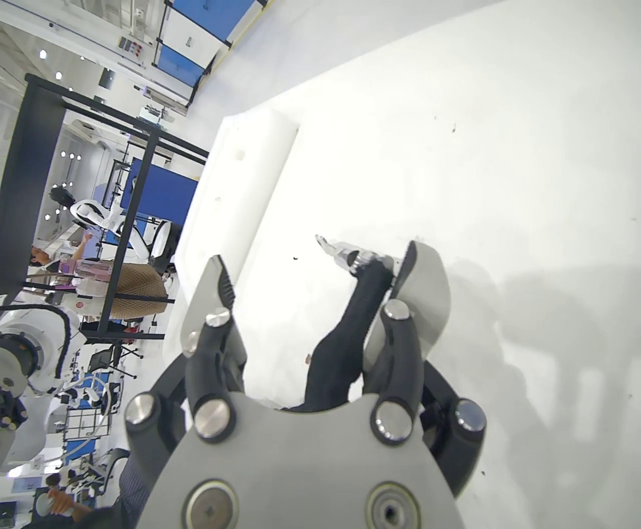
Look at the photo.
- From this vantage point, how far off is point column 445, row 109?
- Around 0.5 ft.
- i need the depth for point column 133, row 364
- Around 12.4 ft.
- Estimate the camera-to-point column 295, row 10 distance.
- Around 7.6 ft.
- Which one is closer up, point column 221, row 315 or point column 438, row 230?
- Point column 221, row 315.
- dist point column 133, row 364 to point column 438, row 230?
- Around 16.5 ft.
